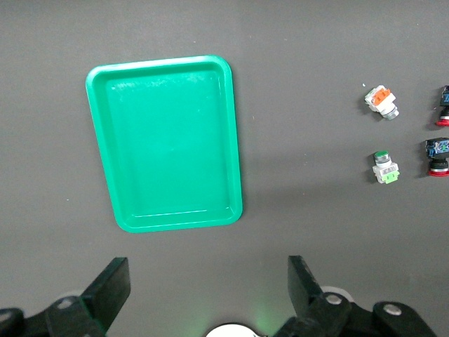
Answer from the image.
In the gripper frame, how far must I translate up or down so I'm aligned with the green tray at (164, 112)? Answer in mm. No need to be exact. Answer in a sentence. Answer: Viewed through the wrist-mounted camera, the green tray is displaced vertically from the gripper's boresight by 144mm up.
Relative to my fingertips, how far to the side is the green tray? Answer in mm. No need to be exact. Answer in a sentence. Answer: With respect to the gripper tips, the lateral displacement of the green tray is 111mm left.
Forward distance along the tool axis, fingertips to the green tray? Answer in mm. No need to be exact. Answer in a sentence. Answer: Along where the gripper points, the separation between its tips and the green tray is 377mm.
